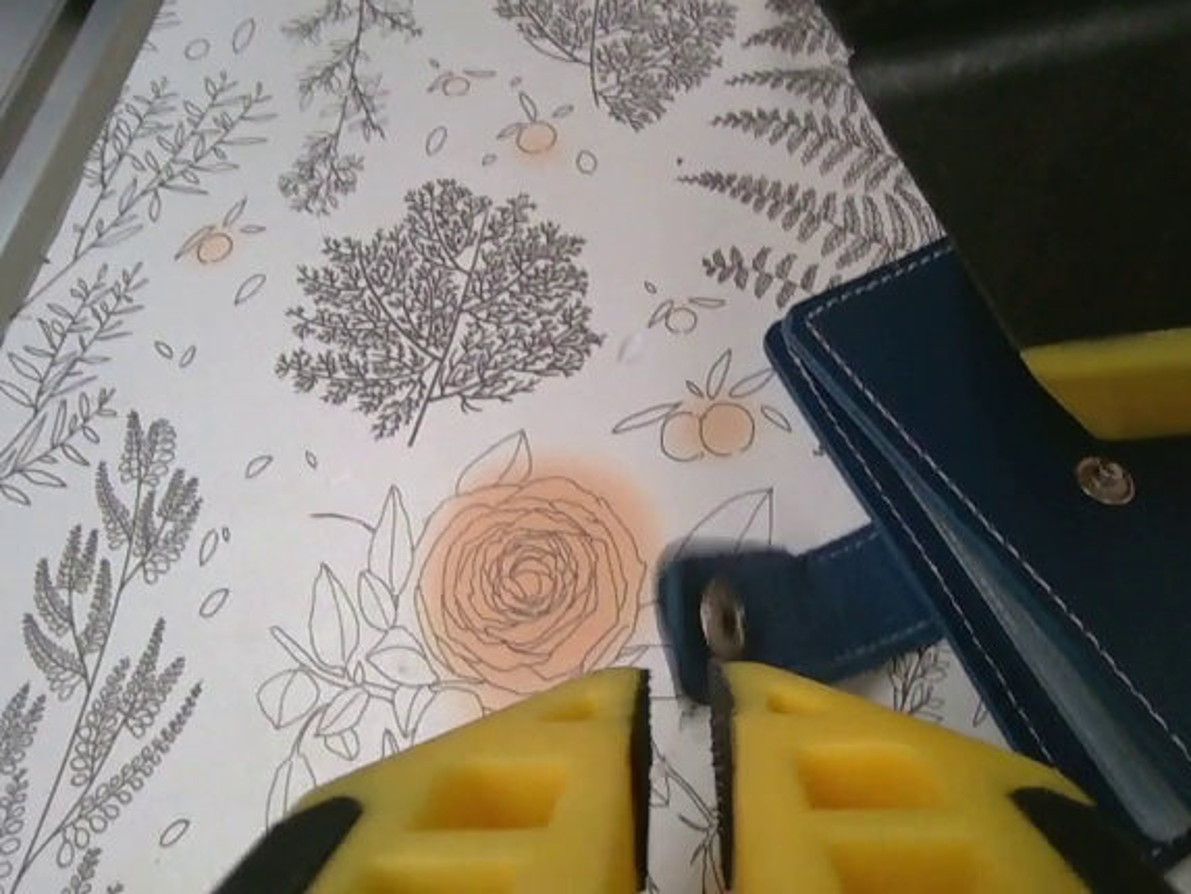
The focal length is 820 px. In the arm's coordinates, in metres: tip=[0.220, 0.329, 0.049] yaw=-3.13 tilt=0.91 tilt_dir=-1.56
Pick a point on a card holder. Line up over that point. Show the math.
Card holder: at (1129, 593)
Going straight down, the gripper lands at: (678, 730)
Gap right in the picture ≈ 0.063 m
Gap up in the picture ≈ 0.015 m
Picture right, in the arm's axes = (cos(yaw), sin(yaw)) = (cos(-3.13), sin(-3.13)) = (-1.000, -0.012)
Picture up, in the arm's axes = (-sin(yaw), cos(yaw)) = (0.012, -1.000)
Move = gap right × picture right + gap up × picture up = 0.063 × (-1.000, -0.012) + 0.015 × (0.012, -1.000) = (-0.063, -0.016) m
Target = tip + move = (0.220, 0.329) + (-0.063, -0.016) = (0.157, 0.313) m
Distance to move = √((-0.063)² + (-0.016)²) = 0.065 m
Already lined up (within 0.02 m)? 0.065 ≥ 0.02, so no
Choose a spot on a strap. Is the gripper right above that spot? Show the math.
Strap: at (834, 612)
Going straight down, the gripper lands at: (678, 730)
Gap right in the picture ≈ 0.025 m
Gap up in the picture ≈ 0.018 m
Picture right, in the arm's axes = (cos(yaw), sin(yaw)) = (cos(-3.13), sin(-3.13)) = (-1.000, -0.012)
Picture up, in the arm's axes = (-sin(yaw), cos(yaw)) = (0.012, -1.000)
Move = gap right × picture right + gap up × picture up = 0.025 × (-1.000, -0.012) + 0.018 × (0.012, -1.000) = (-0.025, -0.018) m
Target = tip + move = (0.220, 0.329) + (-0.025, -0.018) = (0.195, 0.311) m
Distance to move = √((-0.025)² + (-0.018)²) = 0.031 m
Lined up (within 0.02 m)? 0.031 ≥ 0.02, so no
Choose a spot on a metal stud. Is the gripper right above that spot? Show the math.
Metal stud: at (1102, 477)
Going straight down, the gripper lands at: (678, 730)
Gap right in the picture ≈ 0.063 m
Gap up in the picture ≈ 0.032 m
Picture right, in the arm's axes = (cos(yaw), sin(yaw)) = (cos(-3.13), sin(-3.13)) = (-1.000, -0.012)
Picture up, in the arm's axes = (-sin(yaw), cos(yaw)) = (0.012, -1.000)
Move = gap right × picture right + gap up × picture up = 0.063 × (-1.000, -0.012) + 0.032 × (0.012, -1.000) = (-0.063, -0.033) m
Target = tip + move = (0.220, 0.329) + (-0.063, -0.033) = (0.157, 0.296) m
Distance to move = √((-0.063)² + (-0.033)²) = 0.071 m
Lined up (within 0.02 m)? 0.071 ≥ 0.02, so no
